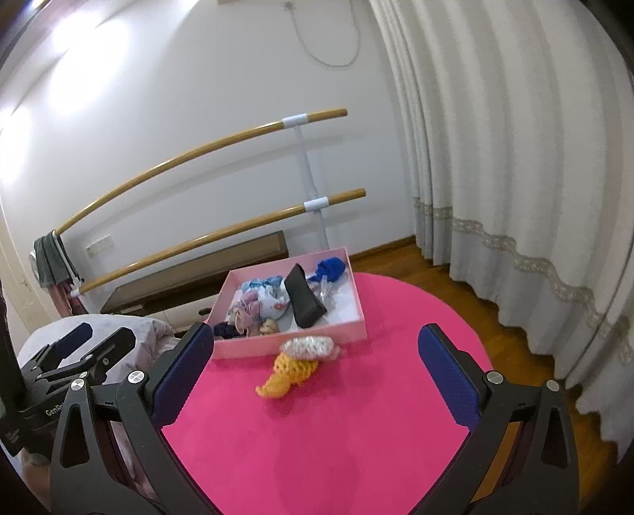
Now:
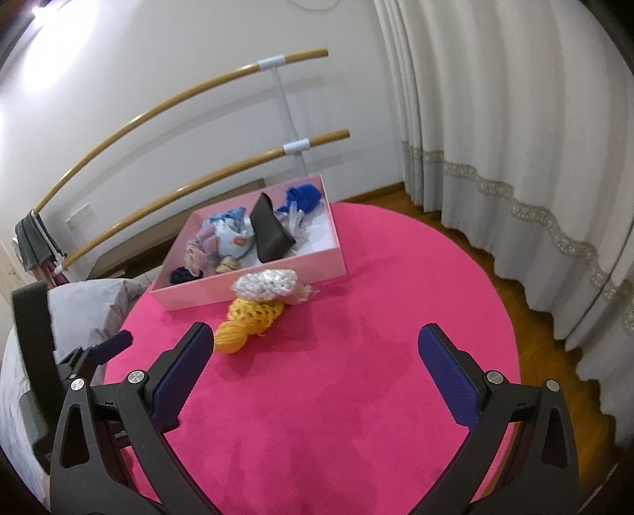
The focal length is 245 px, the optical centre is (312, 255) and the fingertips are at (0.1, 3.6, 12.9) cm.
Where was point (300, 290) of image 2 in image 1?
[332, 350]
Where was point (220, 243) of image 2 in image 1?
[262, 306]
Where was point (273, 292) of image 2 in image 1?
[314, 354]
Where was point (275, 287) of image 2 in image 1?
[317, 350]
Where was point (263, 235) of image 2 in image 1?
[299, 303]
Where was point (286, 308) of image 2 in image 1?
[320, 364]
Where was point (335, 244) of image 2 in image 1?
[358, 313]
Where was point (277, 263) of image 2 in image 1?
[315, 330]
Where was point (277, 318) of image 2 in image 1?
[314, 371]
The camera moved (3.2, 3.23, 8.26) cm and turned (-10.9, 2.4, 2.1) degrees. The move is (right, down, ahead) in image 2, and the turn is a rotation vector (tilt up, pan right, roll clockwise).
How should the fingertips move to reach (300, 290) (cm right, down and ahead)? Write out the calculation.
Match in image 1: (332, 350)
Lens distortion: too large to triangulate
Depth by eye ≈ 27.9 cm
Right of the camera = (x − centre x) × depth ÷ focal length = (300 − 312) × 27.9 ÷ 245 = -1.4 cm
Down from the camera = (y − centre y) × depth ÷ focal length = (290 − 255) × 27.9 ÷ 245 = 4.0 cm
Offset = (right, down, depth) − fingertips = (-1.4, 4.0, 27.9) − (0.1, 3.6, 12.9) = (-1.5, 0.4, 15.0) cm
Between the fingers? no
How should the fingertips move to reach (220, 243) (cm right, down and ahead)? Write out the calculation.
Match in image 1: (262, 306)
Lens distortion: too large to triangulate
Depth by eye ≈ 34.7 cm
Right of the camera ≈ -13.8 cm
Down from the camera ≈ -1.9 cm
Offset = (right, down, depth) − fingertips = (-13.8, -1.9, 34.7) − (0.1, 3.6, 12.9) = (-13.9, -5.5, 21.8) cm
Between the fingers? no
